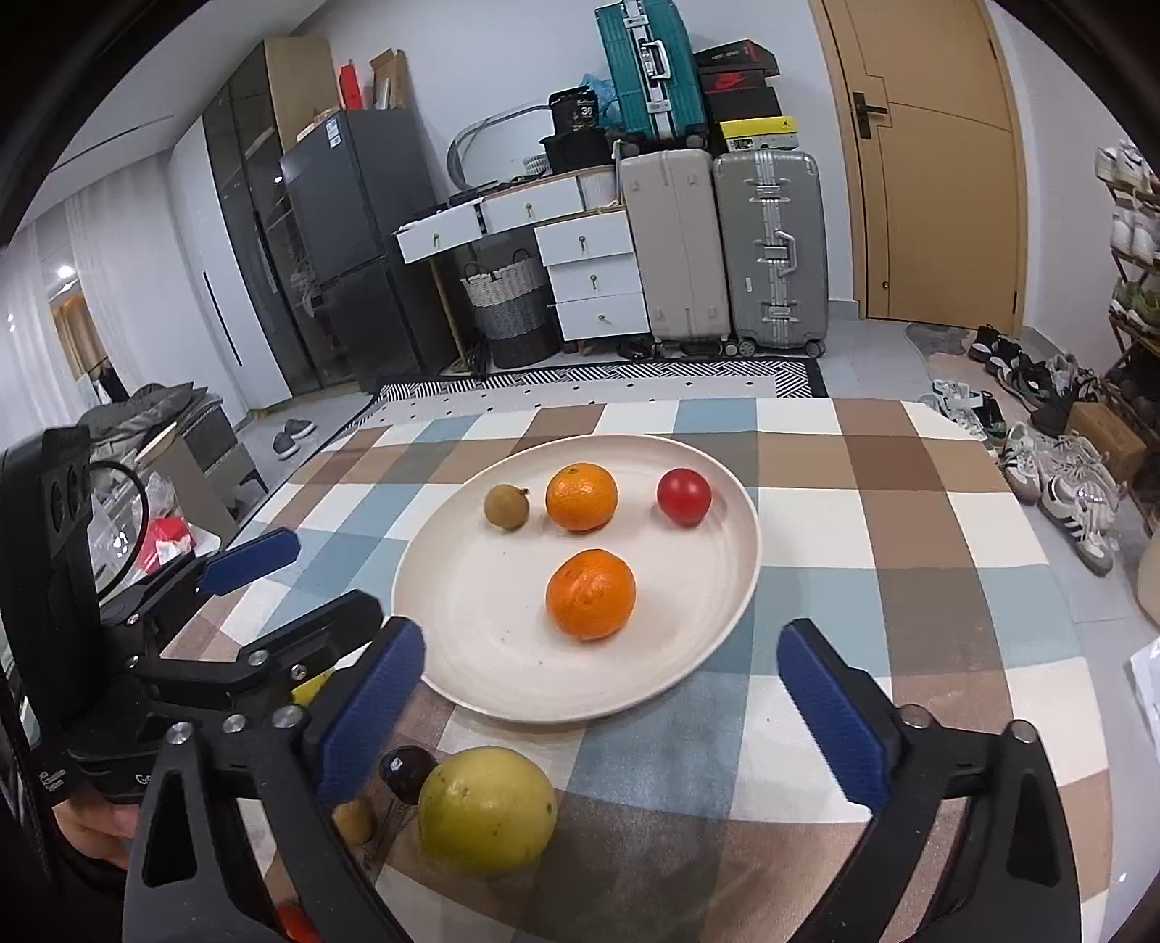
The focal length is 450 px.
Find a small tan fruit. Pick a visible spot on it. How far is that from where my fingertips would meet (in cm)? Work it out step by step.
Where the fingertips would meet: at (604, 625), depth ≈ 12.9 cm
Small tan fruit: at (505, 505), depth ≈ 26.6 cm
Ahead = object depth - fingertip depth = 26.6 - 12.9 = 13.7 cm
Right of the fingertips ≈ -5.9 cm
Down from the fingertips ≈ -3.4 cm
Straight-line distance = sqrt(ahead^2 + right^2 + down^2) = sqrt(13.7^2 + (-5.9)^2 + (-3.4)^2) = 15.3 cm
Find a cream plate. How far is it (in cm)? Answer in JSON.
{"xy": [469, 581], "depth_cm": 25.1}
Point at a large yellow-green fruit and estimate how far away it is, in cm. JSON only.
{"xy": [485, 804], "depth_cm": 11.2}
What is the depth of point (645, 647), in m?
0.195
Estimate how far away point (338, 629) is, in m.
0.121
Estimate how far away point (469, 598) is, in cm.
24.0
